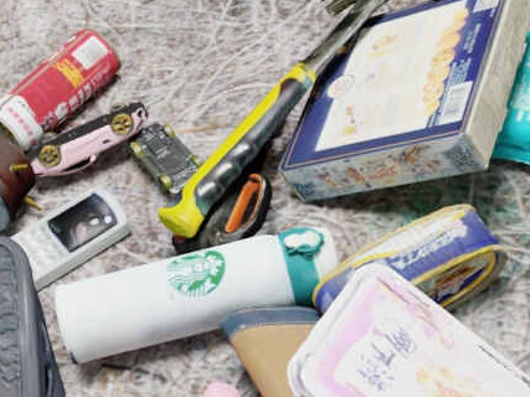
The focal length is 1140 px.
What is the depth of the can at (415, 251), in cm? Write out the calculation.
Edges: (321, 312), (489, 229)
True size across the view ≈ 14.5 cm
Size in the image = √((489 - 321)² + (312 - 229)²) = 187 px
Distance = focal length · true size / size in the image = 1140 · 14.5 / 187 = 88.4 cm
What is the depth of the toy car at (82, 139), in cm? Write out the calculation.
Edges: (32, 168), (148, 115)
True size across the view ≈ 11.7 cm
Size in the image = √((148 - 32)² + (168 - 115)²) = 128 px
Distance = focal length · true size / size in the image = 1140 · 11.7 / 128 = 104.2 cm
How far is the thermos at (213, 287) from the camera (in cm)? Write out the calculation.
Edges: (58, 327), (338, 257)
True size across the view ≈ 23.1 cm
Size in the image = √((338 - 58)² + (327 - 257)²) = 289 px
Distance = focal length · true size / size in the image = 1140 · 23.1 / 289 = 91.1 cm
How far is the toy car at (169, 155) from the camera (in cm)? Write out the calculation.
Edges: (140, 131), (188, 180)
True size across the view ≈ 6.1 cm
Size in the image = √((188 - 140)² + (180 - 131)²) = 69 px
Distance = focal length · true size / size in the image = 1140 · 6.1 / 69 = 100.8 cm
